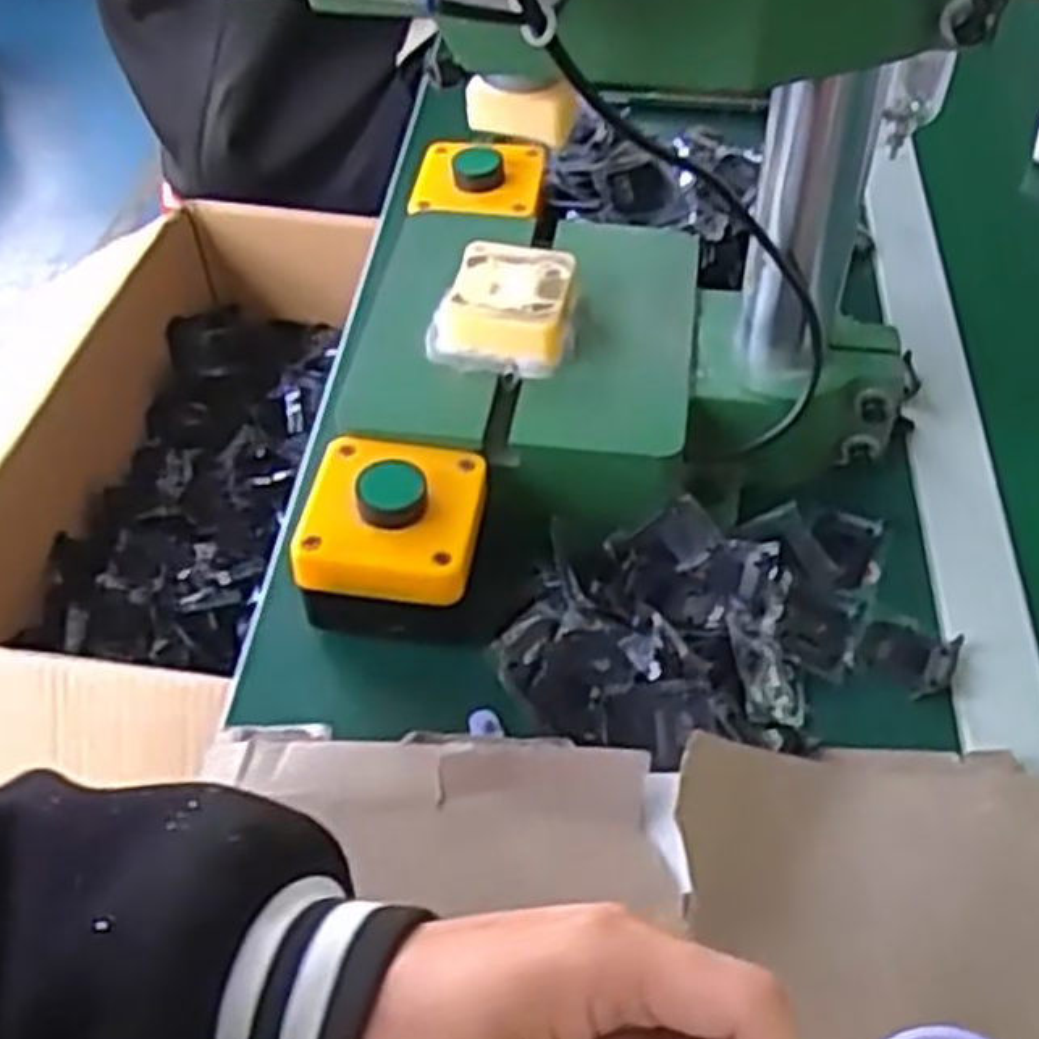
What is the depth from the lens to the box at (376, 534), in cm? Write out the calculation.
Edge pixels: (293, 530), (481, 530)
True size across the view ≈ 7.9 cm
Apparent size = 481 - 293 = 188 px
Focal length ≈ 1130 px
Distance = focal length · true size / apparent size = 1130 · 7.9 / 188 = 47.5 cm
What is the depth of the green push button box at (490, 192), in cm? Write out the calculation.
Edge pixels: (415, 178), (544, 184)
True size across the view ≈ 7.0 cm
Apparent size = √((544 - 415)² + (184 - 178)²) = 129 px
Distance = focal length · true size / apparent size = 1130 · 7.0 / 129 = 61.3 cm
